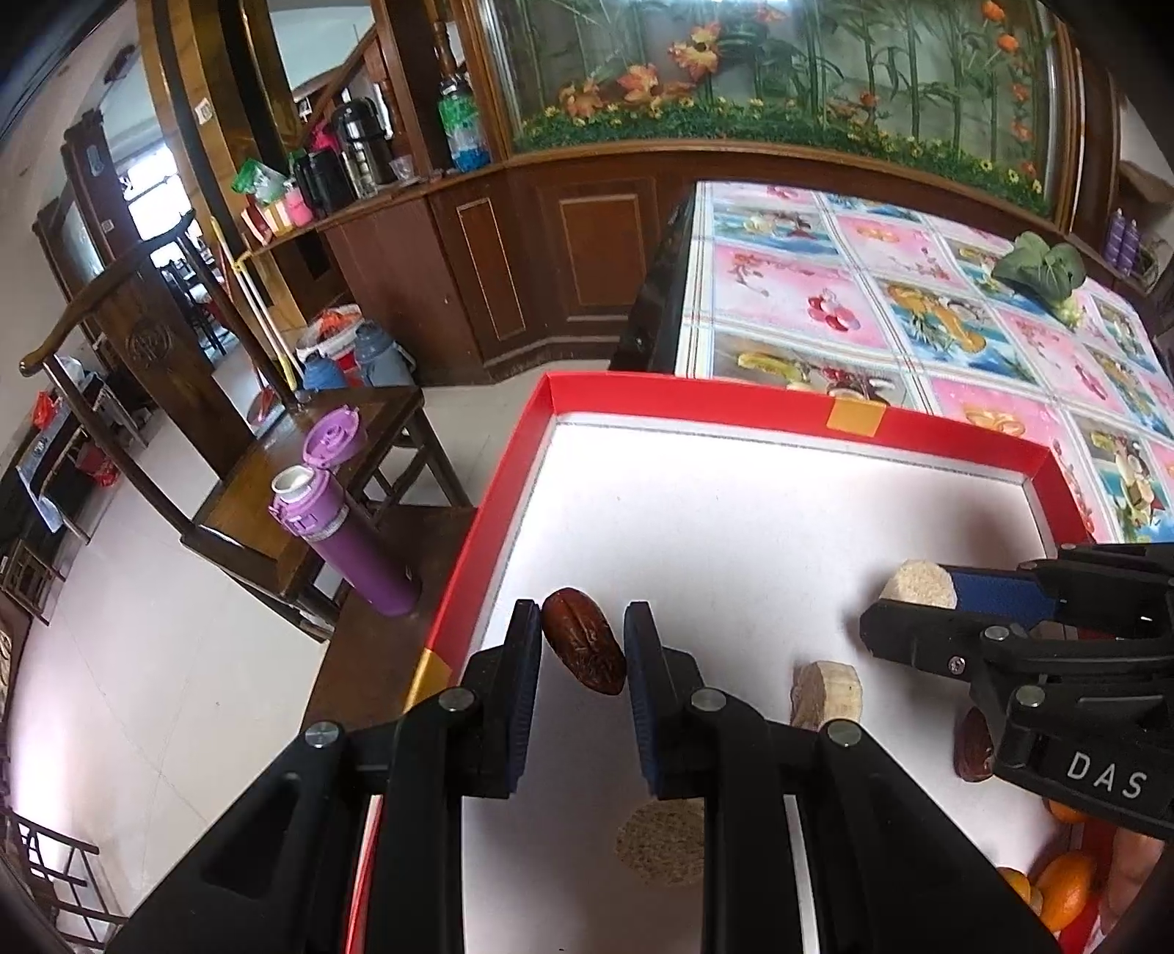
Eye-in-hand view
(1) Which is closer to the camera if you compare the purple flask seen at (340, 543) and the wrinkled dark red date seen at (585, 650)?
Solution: wrinkled dark red date
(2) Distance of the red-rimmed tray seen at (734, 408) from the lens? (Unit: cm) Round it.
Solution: 18
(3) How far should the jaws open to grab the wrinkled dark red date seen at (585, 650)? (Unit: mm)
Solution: 16
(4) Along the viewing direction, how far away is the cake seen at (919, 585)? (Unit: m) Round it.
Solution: 0.11
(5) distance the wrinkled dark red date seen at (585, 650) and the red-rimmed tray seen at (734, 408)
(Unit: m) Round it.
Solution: 0.12
